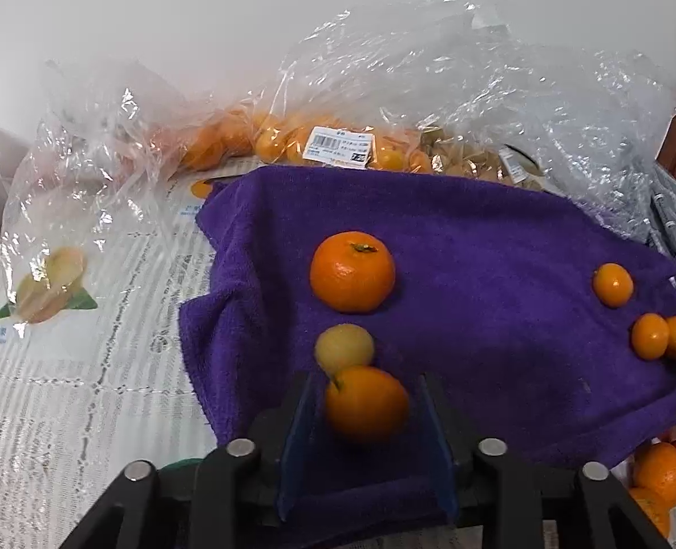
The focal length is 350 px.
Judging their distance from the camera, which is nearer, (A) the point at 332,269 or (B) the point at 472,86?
(A) the point at 332,269

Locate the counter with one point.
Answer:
(29,409)

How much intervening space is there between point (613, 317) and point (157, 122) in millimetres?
382

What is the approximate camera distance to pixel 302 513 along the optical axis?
0.081m

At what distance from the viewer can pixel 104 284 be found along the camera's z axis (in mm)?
183

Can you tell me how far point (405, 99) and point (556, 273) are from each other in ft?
0.725

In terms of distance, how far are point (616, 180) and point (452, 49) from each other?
217mm

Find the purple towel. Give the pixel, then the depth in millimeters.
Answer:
[485,261], 231 millimeters

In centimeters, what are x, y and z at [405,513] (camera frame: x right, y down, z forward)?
(1.9, 7.3, 8.8)

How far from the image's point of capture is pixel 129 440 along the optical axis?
11.9 centimetres

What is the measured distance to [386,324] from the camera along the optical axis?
179 millimetres

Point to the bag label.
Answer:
(339, 145)

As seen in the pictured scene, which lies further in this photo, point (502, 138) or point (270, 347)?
point (502, 138)

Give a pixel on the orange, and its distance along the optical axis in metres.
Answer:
[367,401], 0.110 metres

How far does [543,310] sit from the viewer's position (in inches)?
7.84

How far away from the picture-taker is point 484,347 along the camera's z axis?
17.4 cm

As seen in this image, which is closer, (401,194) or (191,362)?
(191,362)

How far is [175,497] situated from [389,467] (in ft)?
0.291

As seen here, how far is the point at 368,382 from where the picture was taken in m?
0.114

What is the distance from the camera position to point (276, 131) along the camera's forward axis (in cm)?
30.5

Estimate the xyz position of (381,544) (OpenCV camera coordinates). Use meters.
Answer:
(0.015, 0.102, 0.103)
